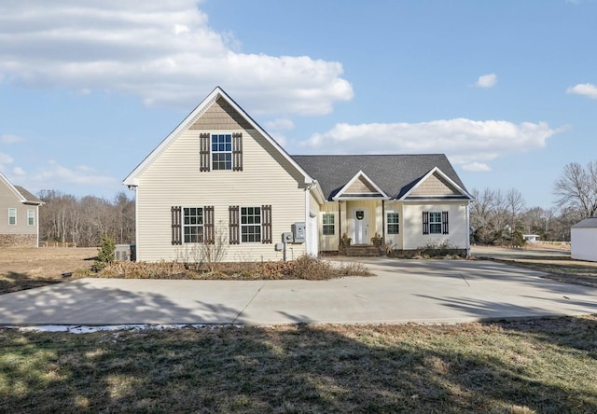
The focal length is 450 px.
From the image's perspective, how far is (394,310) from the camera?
29.4 ft

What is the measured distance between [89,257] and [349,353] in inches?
930

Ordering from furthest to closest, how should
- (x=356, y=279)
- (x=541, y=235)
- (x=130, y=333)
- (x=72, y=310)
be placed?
(x=541, y=235)
(x=356, y=279)
(x=72, y=310)
(x=130, y=333)

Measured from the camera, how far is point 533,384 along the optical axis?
479 centimetres

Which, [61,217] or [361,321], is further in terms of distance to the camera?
[61,217]

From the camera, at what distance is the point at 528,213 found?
6569 cm

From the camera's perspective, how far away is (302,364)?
5543 millimetres

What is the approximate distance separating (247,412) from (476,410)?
210 centimetres

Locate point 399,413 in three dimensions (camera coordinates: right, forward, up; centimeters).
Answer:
(92, 405, -188)

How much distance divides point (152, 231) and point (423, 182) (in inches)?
592

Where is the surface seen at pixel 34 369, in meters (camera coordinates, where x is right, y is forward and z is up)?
(-3.18, 5.38, -1.96)

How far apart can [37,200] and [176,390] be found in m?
43.0

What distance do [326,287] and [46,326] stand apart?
6.96m

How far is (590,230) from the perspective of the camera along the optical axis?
26094mm

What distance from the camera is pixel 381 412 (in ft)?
13.4

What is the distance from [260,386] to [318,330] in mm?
2706

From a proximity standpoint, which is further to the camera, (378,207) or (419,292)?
(378,207)

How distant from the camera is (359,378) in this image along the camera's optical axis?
16.4 ft

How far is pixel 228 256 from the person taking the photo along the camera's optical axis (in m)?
16.9

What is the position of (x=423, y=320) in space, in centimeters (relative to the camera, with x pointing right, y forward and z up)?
(227, 812, -206)

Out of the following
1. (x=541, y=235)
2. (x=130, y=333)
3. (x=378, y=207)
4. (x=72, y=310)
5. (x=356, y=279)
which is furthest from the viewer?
(x=541, y=235)

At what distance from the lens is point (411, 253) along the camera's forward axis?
2486cm

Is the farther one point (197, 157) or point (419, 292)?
point (197, 157)
